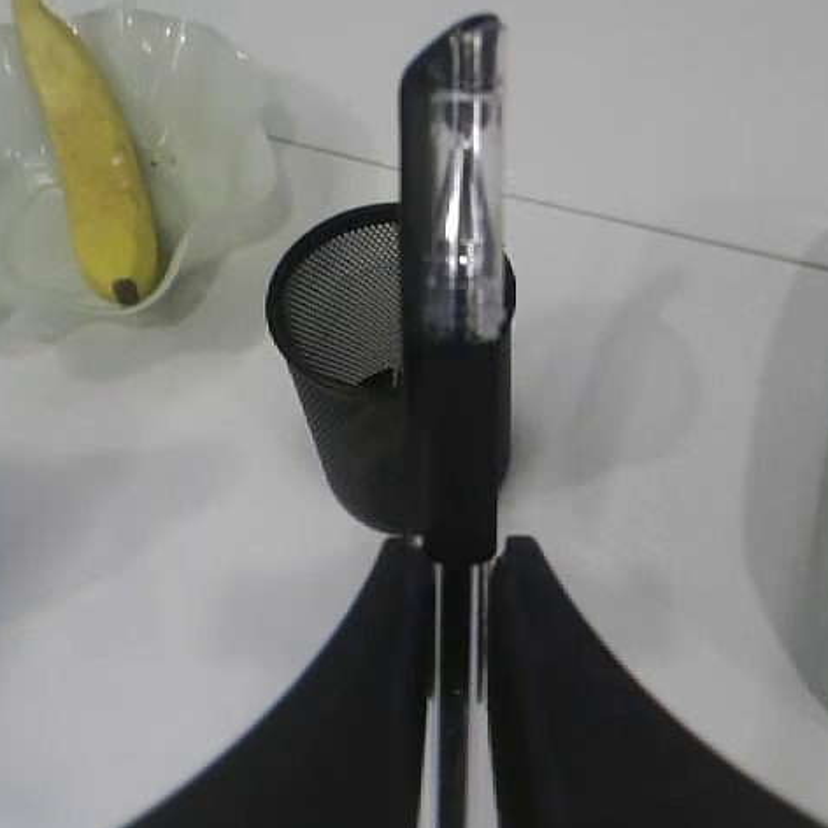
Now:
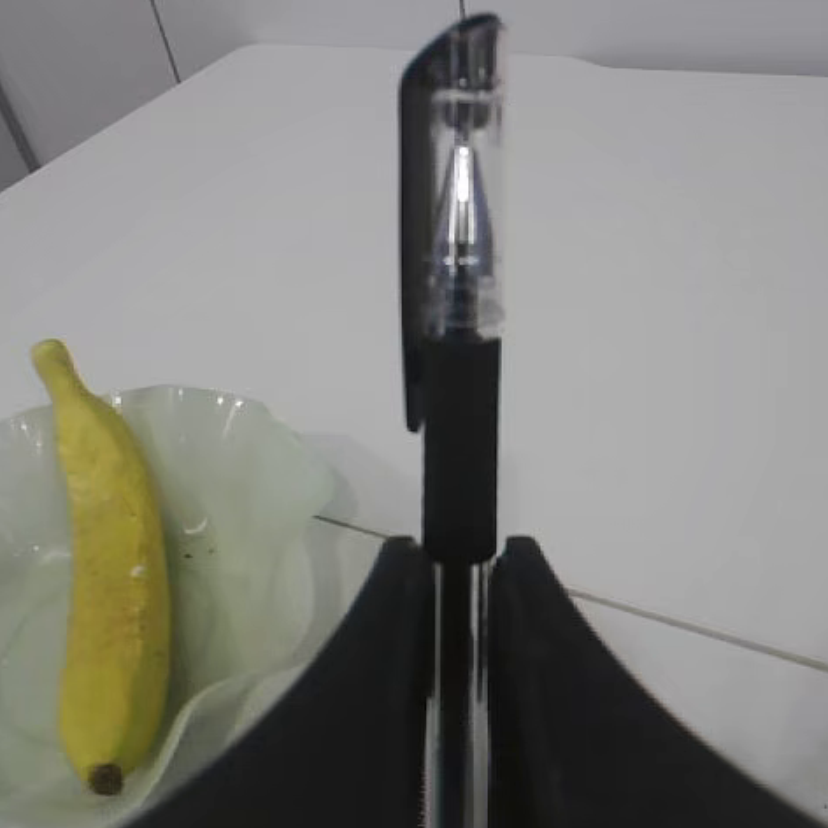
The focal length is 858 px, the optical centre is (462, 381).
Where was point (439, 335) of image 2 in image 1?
moved
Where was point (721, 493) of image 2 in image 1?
[603, 117]
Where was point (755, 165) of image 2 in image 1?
out of view
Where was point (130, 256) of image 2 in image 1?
out of view
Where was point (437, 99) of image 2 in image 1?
moved
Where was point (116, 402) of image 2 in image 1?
[72, 24]
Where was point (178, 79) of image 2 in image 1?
out of view
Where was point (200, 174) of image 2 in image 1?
out of view
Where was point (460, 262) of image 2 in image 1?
moved
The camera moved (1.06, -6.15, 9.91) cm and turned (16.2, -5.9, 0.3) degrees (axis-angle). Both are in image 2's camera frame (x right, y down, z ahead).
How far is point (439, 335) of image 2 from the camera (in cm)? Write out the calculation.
Same point in image 1: it moved, so can't triangulate
Depth by eye: about 10.1 cm
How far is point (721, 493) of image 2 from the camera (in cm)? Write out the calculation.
Same point in image 1: (603, 117)
Lens distortion: small
With the camera's turn undone = (603, 117) rotated by (-16.2, 5.9, -0.3) degrees = (687, 364)
Shift in y = 364 - 493 = -129 px
Pixels from centre = 364 - 381 = -17 px
Depth = (focal length * move down - pixels from centre * move ahead) / shift = (858 * (-6.15) - (-17) * 9.91) / (-129) = (-5276.7 - (-168.47)) / (-129) = -5108.23 / (-129) = 39.6 cm
